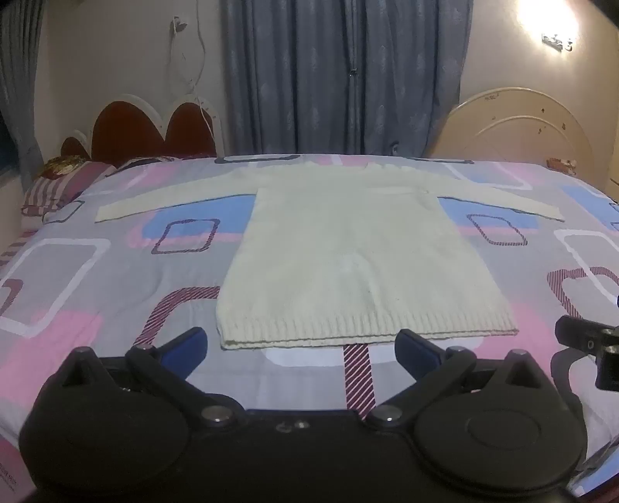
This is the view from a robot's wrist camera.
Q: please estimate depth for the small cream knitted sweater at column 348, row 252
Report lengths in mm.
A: 400 mm.
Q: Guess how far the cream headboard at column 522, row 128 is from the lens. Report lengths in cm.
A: 135.8 cm.
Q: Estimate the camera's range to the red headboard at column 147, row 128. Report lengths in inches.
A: 58.8 in.
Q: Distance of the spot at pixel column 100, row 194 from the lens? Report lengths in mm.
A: 607 mm.
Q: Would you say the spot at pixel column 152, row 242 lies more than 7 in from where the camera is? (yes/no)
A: Yes.
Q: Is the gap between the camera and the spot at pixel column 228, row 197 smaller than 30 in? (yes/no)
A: Yes.
